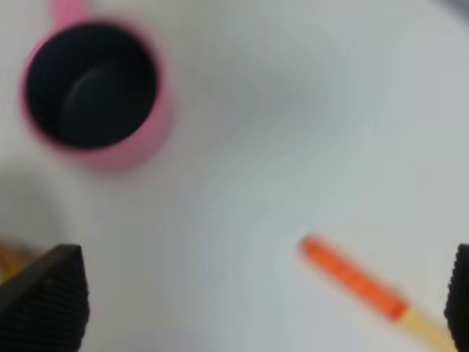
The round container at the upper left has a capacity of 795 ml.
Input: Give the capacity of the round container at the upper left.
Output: 795 ml
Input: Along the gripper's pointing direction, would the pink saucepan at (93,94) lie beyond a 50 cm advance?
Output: no
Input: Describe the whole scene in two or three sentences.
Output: A blurry view looks down on a pale surface, with a round pink pot or cup with a dark interior at the upper left and an orange and tan stick-like object at the lower right. Black gripper tips show at the lower left and right edges, and the left one partly hides an orange-brown object.
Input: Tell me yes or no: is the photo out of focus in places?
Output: Yes
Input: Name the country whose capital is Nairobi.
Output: Kenya
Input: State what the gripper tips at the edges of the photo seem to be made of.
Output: Rubber or plastic
